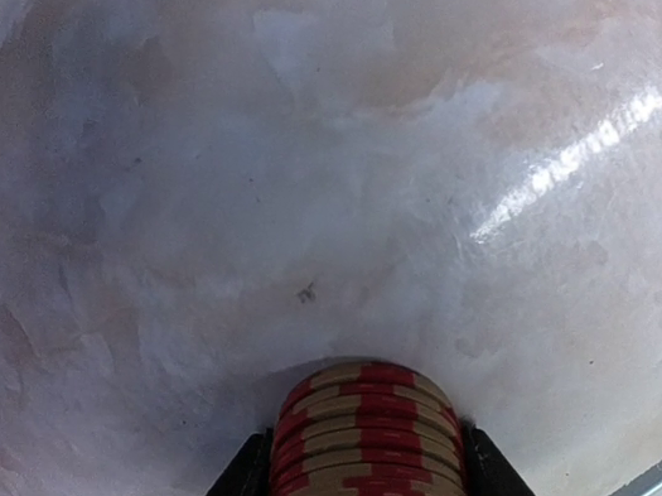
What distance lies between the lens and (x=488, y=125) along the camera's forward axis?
7.2 centimetres

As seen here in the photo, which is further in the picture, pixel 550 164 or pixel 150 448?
pixel 150 448

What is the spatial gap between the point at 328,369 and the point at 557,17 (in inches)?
3.16

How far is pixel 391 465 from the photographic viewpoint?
6.4 centimetres

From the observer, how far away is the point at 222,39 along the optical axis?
70 mm

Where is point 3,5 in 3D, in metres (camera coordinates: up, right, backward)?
(0.050, -0.072, -0.068)

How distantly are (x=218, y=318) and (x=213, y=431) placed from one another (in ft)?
0.103

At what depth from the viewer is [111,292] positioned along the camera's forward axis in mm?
87

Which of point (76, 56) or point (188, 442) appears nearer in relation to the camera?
point (76, 56)

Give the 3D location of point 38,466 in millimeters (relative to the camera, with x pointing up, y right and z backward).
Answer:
(-71, -96, -111)

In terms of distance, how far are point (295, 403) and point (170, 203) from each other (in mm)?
45

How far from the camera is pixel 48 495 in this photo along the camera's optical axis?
117 mm

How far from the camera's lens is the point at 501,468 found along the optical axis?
7.2cm

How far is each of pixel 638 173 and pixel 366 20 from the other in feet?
0.195

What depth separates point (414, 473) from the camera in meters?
0.063

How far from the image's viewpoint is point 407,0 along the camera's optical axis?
6.6 centimetres

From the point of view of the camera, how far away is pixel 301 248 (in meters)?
0.081

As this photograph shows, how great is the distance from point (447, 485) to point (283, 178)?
2.32 inches

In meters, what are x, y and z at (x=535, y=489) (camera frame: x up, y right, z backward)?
(-0.066, 0.054, -0.100)

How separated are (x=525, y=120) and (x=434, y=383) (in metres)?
0.055
